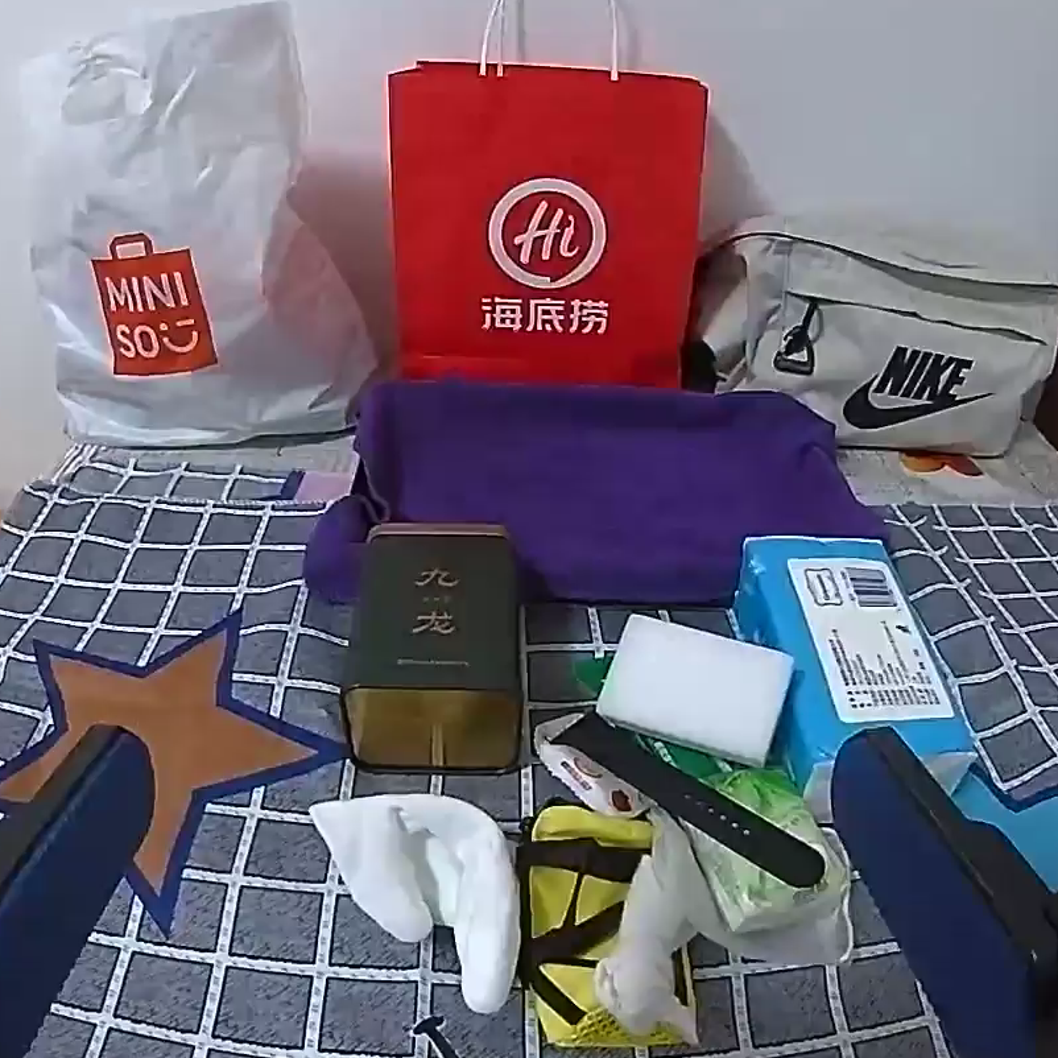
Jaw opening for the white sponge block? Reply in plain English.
Best guess: 0.051m.
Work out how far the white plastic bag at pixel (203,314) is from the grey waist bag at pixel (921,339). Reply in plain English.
They're about 0.554m apart.
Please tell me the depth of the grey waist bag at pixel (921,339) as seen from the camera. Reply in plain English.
Depth: 0.595m.
